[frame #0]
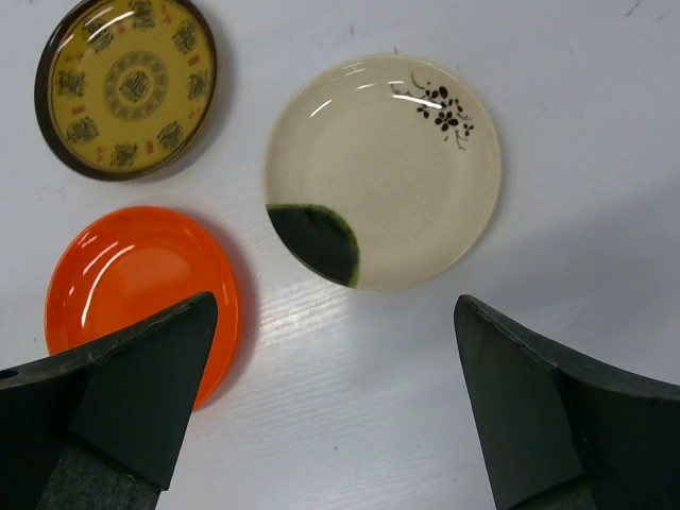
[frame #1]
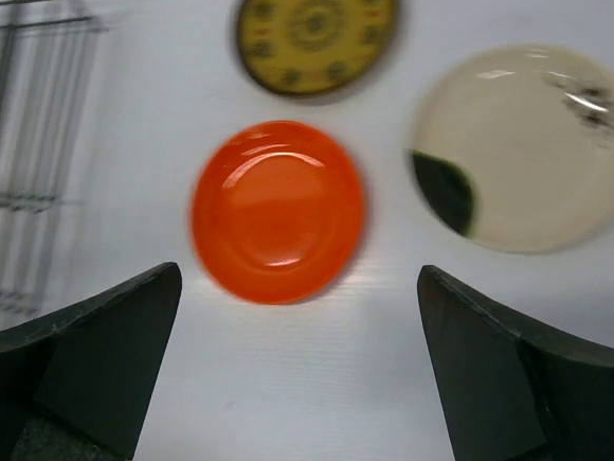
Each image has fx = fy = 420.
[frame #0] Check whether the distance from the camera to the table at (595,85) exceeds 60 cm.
nope

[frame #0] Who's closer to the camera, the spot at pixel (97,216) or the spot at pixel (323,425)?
the spot at pixel (323,425)

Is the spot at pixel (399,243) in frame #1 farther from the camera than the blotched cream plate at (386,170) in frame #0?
yep

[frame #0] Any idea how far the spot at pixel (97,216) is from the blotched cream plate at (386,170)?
22.2 cm

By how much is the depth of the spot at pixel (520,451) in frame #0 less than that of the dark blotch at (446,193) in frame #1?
21.1 cm

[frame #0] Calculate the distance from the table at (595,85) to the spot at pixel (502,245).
11.6 cm

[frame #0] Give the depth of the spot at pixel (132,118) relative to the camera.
31.1 cm

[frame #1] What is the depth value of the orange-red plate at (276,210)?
34.9 cm

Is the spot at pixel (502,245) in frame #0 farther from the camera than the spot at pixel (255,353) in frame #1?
nope

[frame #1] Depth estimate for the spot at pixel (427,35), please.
33.6 cm

